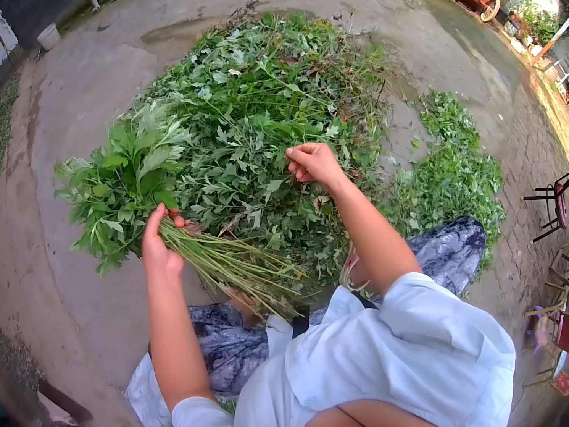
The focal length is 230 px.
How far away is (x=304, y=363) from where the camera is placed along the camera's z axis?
0.237 meters

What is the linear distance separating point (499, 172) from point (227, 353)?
155.3 centimetres

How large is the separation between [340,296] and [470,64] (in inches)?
81.21

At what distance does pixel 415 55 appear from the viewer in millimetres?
1072

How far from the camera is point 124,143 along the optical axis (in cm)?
25.0

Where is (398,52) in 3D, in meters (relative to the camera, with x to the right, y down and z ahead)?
(0.712, -0.983, 1.066)

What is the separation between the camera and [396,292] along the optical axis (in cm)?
29.1

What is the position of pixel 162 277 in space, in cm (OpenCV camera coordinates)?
(-17.2, 9.2, 29.1)

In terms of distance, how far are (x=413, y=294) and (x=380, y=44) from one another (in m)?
1.461

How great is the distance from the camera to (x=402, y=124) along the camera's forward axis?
0.947 m

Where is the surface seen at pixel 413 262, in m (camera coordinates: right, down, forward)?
(0.211, 0.082, 0.337)

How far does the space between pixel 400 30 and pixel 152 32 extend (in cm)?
168.6

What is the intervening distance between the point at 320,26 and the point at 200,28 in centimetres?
84.5

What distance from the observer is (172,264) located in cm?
30.7

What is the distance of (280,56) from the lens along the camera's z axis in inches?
20.44

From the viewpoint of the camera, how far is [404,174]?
85.5 centimetres

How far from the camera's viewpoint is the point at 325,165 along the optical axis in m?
0.390

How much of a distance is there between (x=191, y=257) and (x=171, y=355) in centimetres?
16.1
